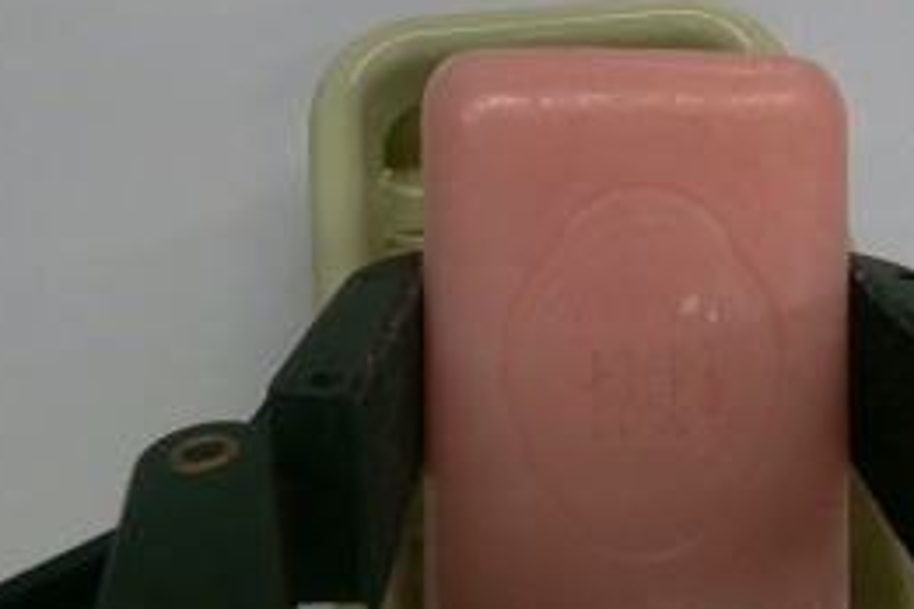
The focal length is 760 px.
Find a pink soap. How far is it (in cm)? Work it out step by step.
Position in the image: (639, 225)
Endpoints: (428, 364), (845, 364)
Apparent size = 845 - 428 = 417 px
Real size ≈ 4.7 cm
Depth = focal length * real size / apparent size = 760 * 4.7 / 417 = 8.6 cm
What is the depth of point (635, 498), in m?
0.08
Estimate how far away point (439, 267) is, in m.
0.09
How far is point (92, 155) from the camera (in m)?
0.15
